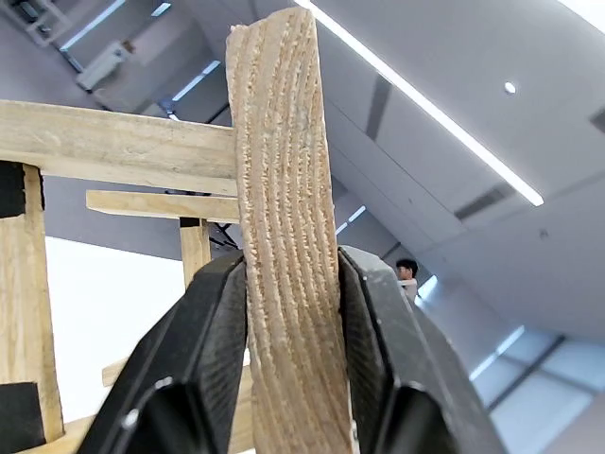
The depth of the spot at 235,106 is 9.4 cm.
Seen from the camera, the spot at 75,128 lies at a depth of 10.7 cm.
Looking at the spot at 26,362 and the spot at 213,328, the camera sits closer to the spot at 213,328.
Seen from the camera, the spot at 208,164 lies at a depth of 10.0 cm.
